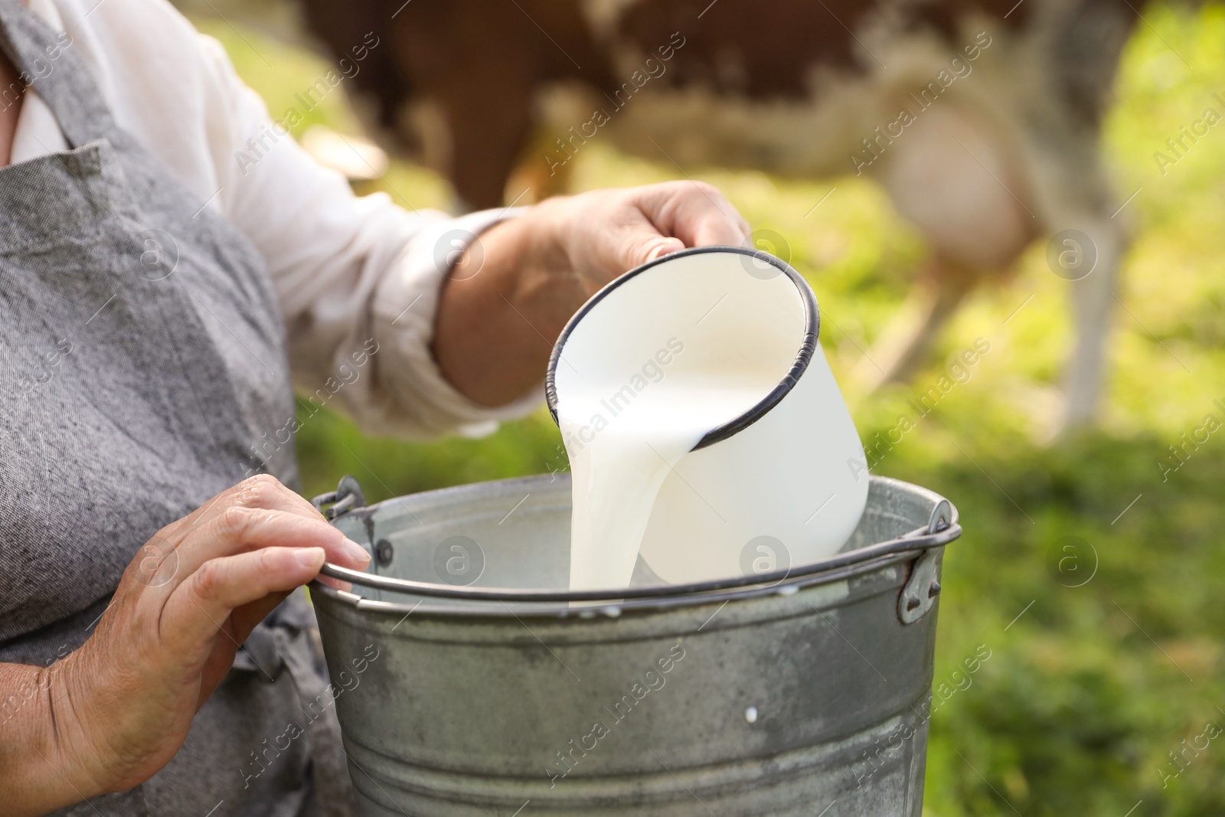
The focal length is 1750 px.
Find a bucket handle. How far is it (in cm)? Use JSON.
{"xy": [850, 559], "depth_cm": 77.6}
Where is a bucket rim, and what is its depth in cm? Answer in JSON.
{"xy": [659, 593], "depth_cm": 75.3}
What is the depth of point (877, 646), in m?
0.81
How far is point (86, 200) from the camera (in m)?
0.95
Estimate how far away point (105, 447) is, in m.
0.92
